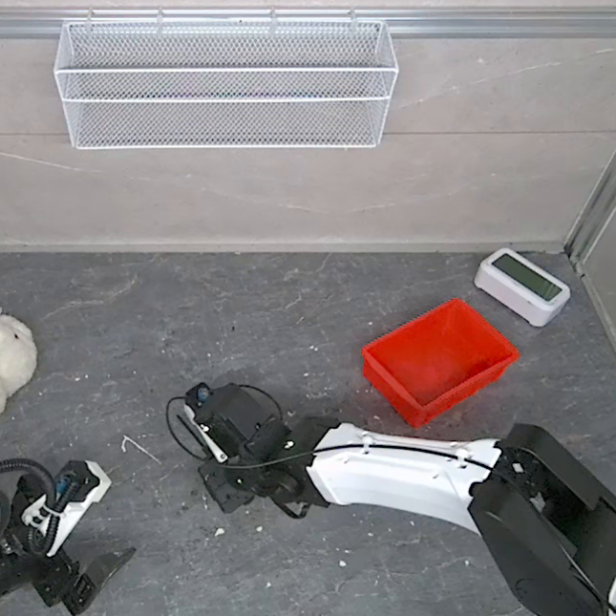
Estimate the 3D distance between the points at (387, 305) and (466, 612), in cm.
49.0
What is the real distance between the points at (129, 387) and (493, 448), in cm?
61.9
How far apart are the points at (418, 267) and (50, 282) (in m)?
0.640
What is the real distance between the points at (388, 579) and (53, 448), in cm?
48.2
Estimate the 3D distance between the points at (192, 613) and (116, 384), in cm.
35.5
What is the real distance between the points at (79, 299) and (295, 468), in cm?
61.3
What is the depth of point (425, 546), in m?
0.900
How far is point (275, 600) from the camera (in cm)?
85.3
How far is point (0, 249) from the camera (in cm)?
126.1
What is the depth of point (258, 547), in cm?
89.5
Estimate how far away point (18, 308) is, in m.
1.154
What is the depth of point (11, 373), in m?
1.005
